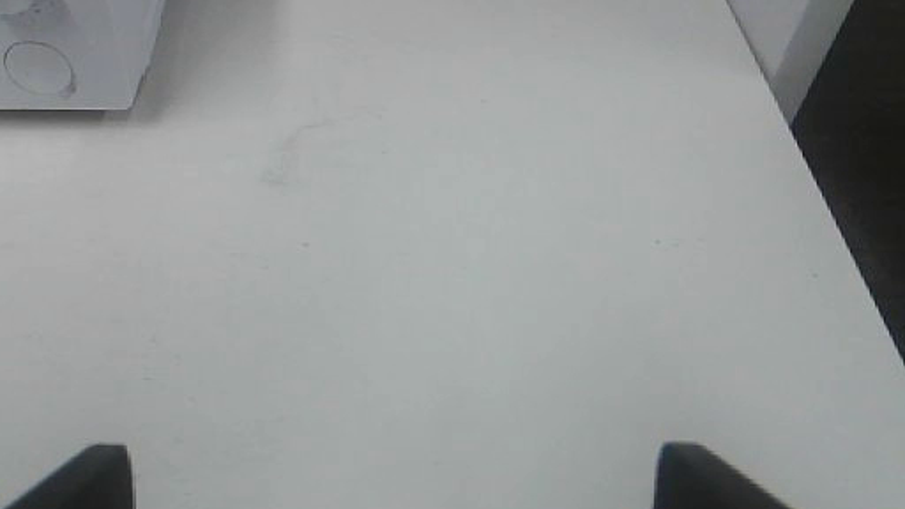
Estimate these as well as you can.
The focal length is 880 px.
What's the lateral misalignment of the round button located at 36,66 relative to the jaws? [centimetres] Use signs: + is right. -19
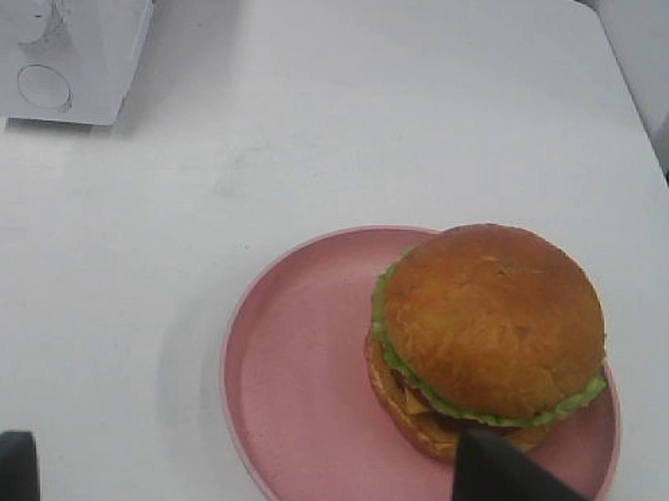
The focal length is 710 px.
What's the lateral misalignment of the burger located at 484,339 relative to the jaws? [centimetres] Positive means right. 11
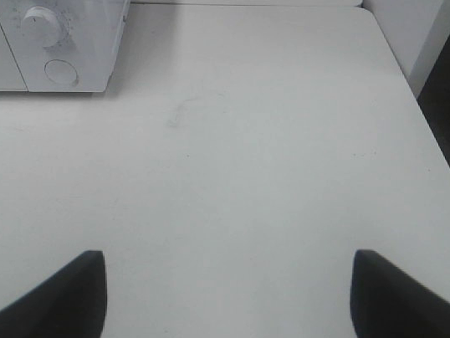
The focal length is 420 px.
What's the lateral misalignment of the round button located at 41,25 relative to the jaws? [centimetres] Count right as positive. -18
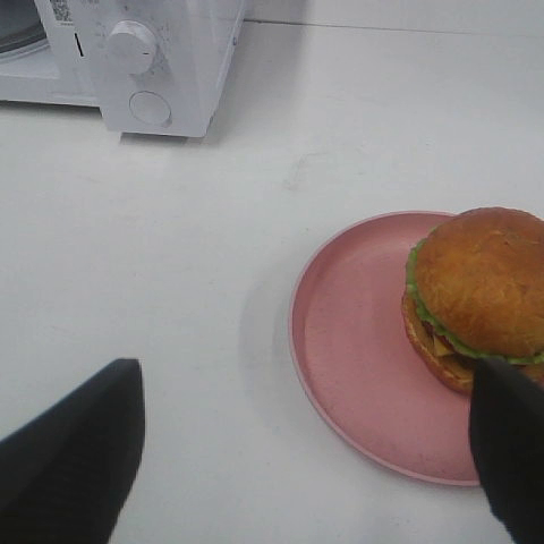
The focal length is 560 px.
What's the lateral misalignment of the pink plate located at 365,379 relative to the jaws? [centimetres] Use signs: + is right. 4
